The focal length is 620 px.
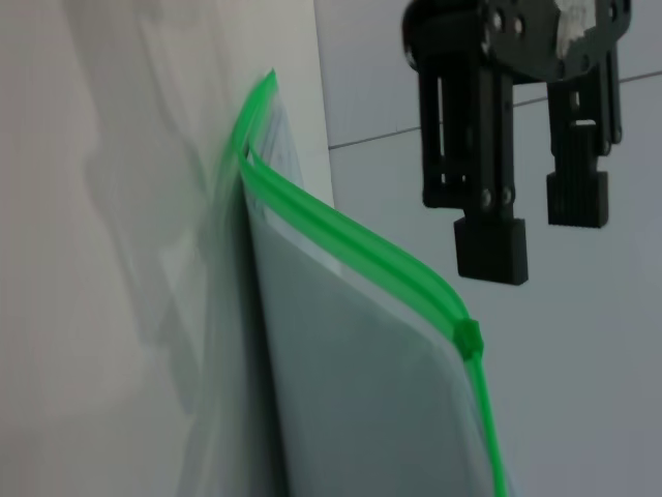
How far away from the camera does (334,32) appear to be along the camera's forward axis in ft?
1.853

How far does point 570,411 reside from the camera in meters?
0.450

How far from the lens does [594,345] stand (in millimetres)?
452

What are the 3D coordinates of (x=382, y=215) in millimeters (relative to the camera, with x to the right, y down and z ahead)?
(37, -29, 523)

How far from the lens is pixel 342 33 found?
563 millimetres

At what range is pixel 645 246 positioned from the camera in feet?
1.501

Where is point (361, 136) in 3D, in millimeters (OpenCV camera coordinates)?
(20, -98, 540)

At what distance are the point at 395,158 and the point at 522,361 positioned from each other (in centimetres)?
19.3

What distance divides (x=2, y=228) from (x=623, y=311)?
42.5cm

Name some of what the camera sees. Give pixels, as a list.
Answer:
- zipper (342, 232)
- small slider (471, 338)

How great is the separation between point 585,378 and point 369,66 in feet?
1.016

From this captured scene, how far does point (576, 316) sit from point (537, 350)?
3.8cm

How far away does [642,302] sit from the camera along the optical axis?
1.476 ft

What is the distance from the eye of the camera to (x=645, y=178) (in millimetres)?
469

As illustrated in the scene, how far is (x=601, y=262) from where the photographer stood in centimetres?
46.3
